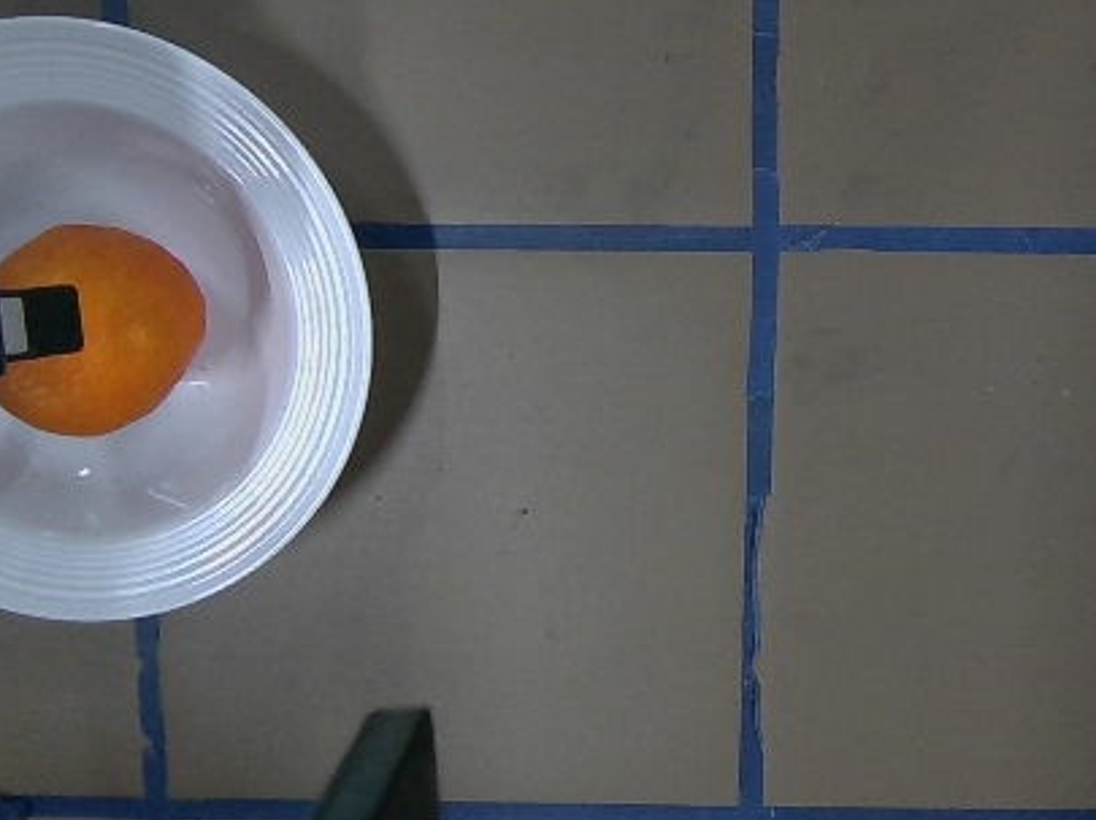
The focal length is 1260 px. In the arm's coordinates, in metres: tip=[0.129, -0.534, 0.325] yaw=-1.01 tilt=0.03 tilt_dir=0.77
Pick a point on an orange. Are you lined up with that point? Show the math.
Orange: at (144, 309)
Going straight down, the gripper lands at: (756, 357)
Offset right in the image ~ -0.210 m
Offset up in the image ~ 0.028 m
Image right, in the arm's axes = (cos(yaw), sin(yaw)) = (cos(-1.01), sin(-1.01)) = (0.532, -0.847)
Image up, in the arm's axes = (-sin(yaw), cos(yaw)) = (0.847, 0.532)
Move = offset right * image right + offset up * image up = -0.210 * (0.532, -0.847) + 0.028 * (0.847, 0.532) = (-0.088, 0.193) m
Goal = tip + move = (0.129, -0.534) + (-0.088, 0.193) = (0.041, -0.341) m
Length of the move = sqrt((-0.088)**2 + 0.193**2) = 0.212 m
Lined up (within 0.02 m)? 0.212 >= 0.02, so no
